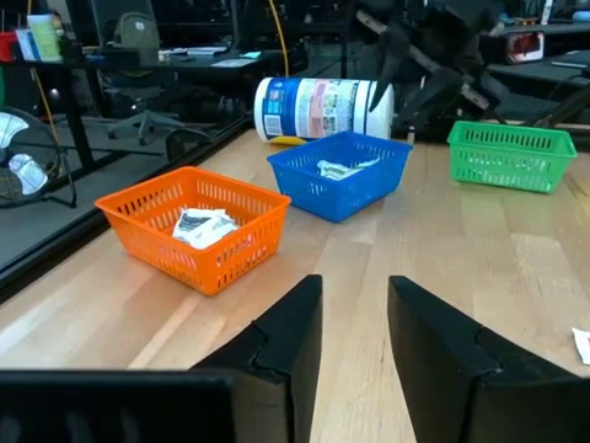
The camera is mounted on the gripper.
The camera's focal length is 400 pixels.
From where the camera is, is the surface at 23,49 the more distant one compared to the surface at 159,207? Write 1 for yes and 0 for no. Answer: 1
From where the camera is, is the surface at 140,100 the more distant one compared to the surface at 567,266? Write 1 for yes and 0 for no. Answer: 1
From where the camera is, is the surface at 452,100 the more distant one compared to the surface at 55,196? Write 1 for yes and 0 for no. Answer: 0
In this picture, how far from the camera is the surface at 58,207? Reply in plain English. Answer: About 2.63 m from the camera.
